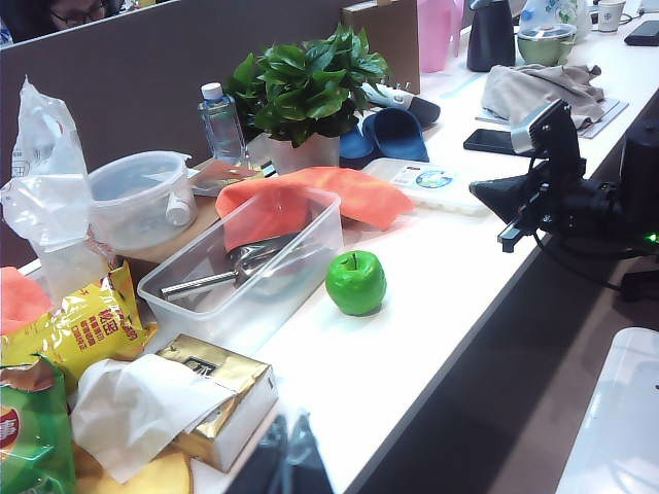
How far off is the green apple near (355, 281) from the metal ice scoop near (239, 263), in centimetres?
19.3 centimeters

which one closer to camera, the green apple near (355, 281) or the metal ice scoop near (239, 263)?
the green apple

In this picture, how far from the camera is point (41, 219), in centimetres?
46.2 centimeters

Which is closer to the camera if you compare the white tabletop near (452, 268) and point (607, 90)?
the white tabletop near (452, 268)

